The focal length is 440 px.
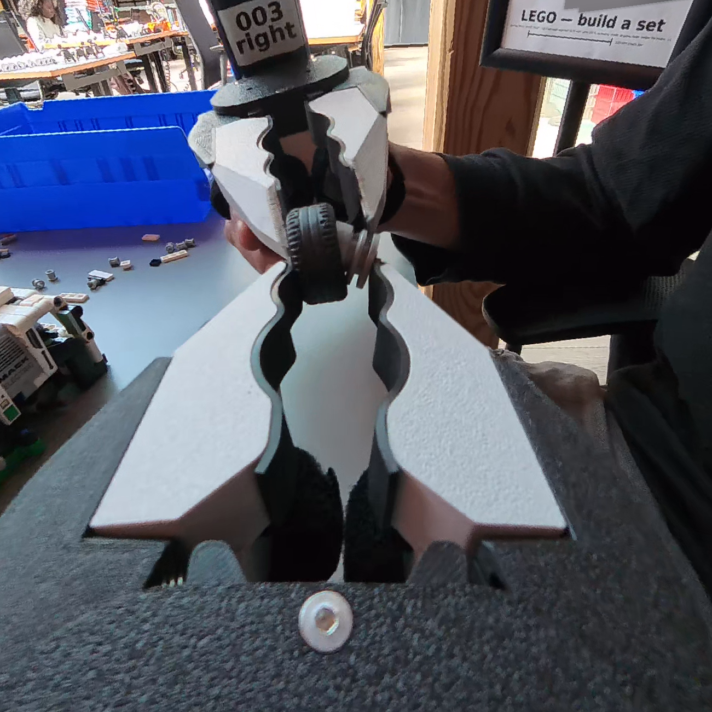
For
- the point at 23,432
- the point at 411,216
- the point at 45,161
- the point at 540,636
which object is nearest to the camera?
the point at 540,636

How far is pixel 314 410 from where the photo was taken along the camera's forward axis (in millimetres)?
258

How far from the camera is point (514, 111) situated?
0.73 m

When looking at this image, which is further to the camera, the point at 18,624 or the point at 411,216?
the point at 411,216

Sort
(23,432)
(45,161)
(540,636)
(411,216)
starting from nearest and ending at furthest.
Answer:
1. (540,636)
2. (23,432)
3. (411,216)
4. (45,161)

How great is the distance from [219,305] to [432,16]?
727 millimetres

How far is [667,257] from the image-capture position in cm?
35.5

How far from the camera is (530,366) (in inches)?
17.43

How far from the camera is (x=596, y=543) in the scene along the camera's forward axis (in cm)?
6.6

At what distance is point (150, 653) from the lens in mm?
49

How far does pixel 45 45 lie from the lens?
9.820ft

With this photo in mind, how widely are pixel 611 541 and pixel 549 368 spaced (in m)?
0.40

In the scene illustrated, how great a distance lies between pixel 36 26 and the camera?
3.04 metres

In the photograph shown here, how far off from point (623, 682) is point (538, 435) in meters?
0.04

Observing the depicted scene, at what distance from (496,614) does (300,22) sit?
0.26 meters

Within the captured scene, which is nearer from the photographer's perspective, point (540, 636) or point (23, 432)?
point (540, 636)

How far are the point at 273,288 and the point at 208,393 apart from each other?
4.1 cm

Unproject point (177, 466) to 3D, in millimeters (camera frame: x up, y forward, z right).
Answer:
(-18, 72, -29)

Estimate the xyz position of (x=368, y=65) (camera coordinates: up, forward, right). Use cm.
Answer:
(214.6, 306.0, 9.0)

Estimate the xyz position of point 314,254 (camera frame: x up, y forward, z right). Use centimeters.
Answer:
(2.9, 12.2, -1.2)

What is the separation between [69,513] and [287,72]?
22.7 centimetres

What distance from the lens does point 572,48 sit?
504mm
